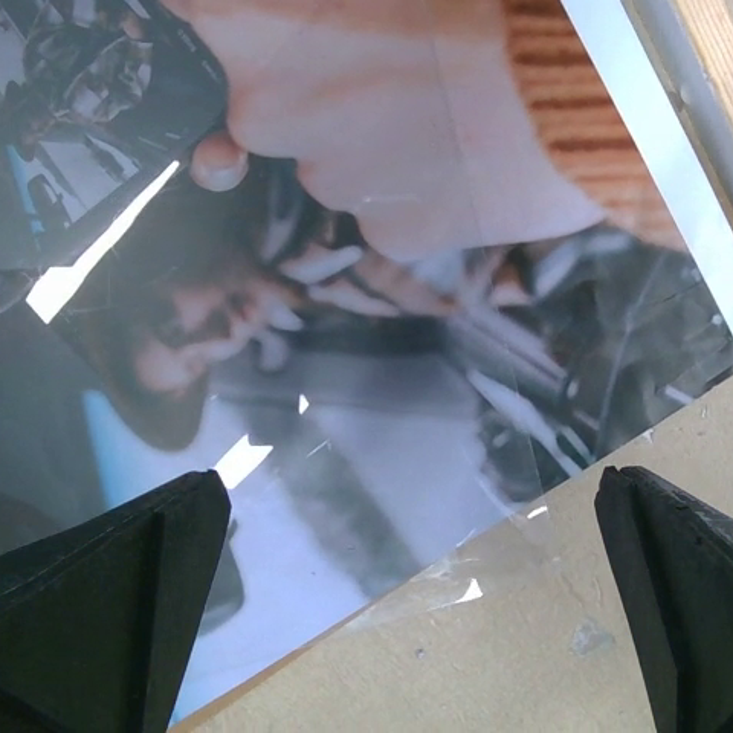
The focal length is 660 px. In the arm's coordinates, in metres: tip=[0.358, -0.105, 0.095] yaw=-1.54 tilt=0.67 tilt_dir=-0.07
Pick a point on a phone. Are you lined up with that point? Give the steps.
Phone: at (20, 121)
Going straight down, the gripper lands at: (410, 409)
Gap right in the image: about -0.115 m
Gap up in the image: about 0.091 m
Image right, in the arm's axes = (cos(yaw), sin(yaw)) = (cos(-1.54), sin(-1.54)) = (0.031, -1.000)
Image up, in the arm's axes = (-sin(yaw), cos(yaw)) = (1.000, 0.031)
Move = gap right * image right + gap up * image up = -0.115 * (0.031, -1.000) + 0.091 * (1.000, 0.031) = (0.087, 0.118) m
Target = tip + move = (0.358, -0.105) + (0.087, 0.118) = (0.445, 0.013) m
Length of the move = sqrt(0.087^2 + 0.118^2) = 0.147 m
Lined up (within 0.02 m)? 0.147 >= 0.02, so no
